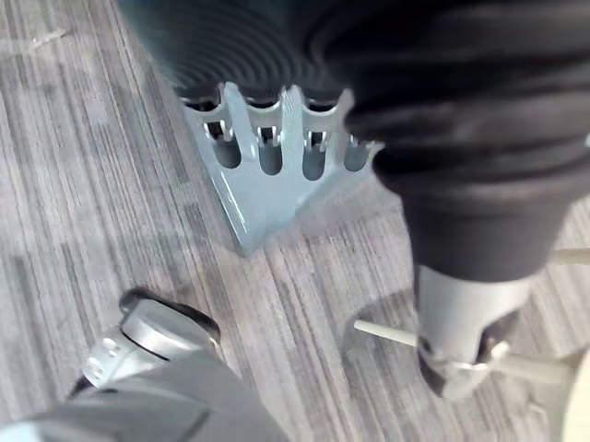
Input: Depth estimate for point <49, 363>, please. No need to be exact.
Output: 46 centimeters
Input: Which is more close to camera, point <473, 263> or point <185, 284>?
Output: Point <473, 263>
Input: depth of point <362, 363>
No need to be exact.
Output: 59 centimeters
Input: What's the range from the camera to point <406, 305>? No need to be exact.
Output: 64 centimeters
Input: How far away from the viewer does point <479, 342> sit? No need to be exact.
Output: 10 centimeters
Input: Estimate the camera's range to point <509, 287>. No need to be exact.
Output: 8 centimeters
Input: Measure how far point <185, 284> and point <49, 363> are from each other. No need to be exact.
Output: 24 centimeters
